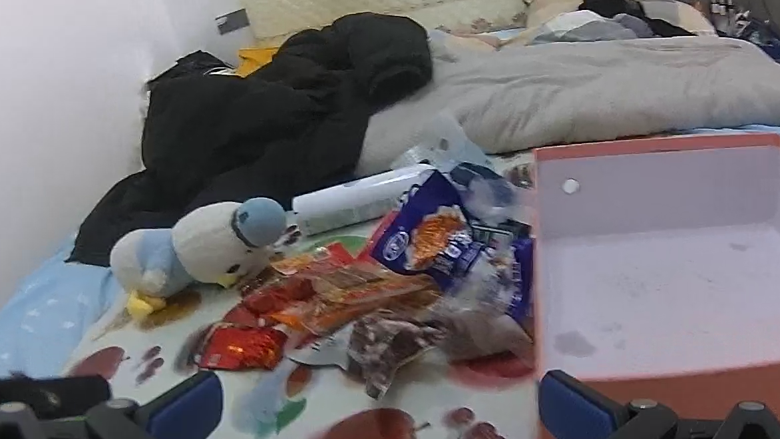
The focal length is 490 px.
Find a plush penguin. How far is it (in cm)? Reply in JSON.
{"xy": [219, 243], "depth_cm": 59.6}
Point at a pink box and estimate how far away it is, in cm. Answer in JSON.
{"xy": [704, 273], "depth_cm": 43.4}
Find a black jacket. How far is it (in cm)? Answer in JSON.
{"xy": [282, 132], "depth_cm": 81.3}
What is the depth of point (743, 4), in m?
1.454
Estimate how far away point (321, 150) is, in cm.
80.4
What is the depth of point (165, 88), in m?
0.841
